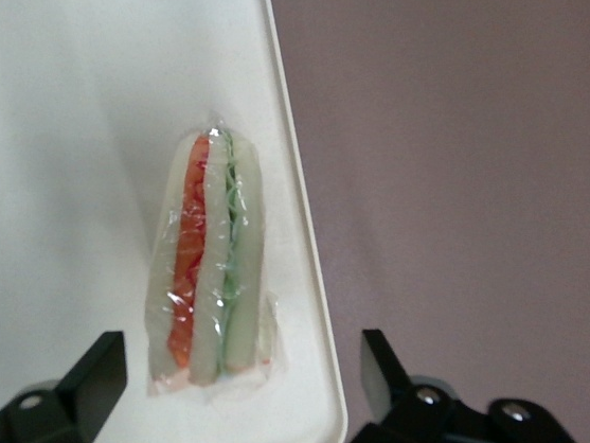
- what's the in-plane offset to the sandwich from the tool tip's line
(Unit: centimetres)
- Left by 1.8 cm, up by 1.6 cm.
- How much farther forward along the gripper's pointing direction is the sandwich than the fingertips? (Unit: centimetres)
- About 3.1 cm.
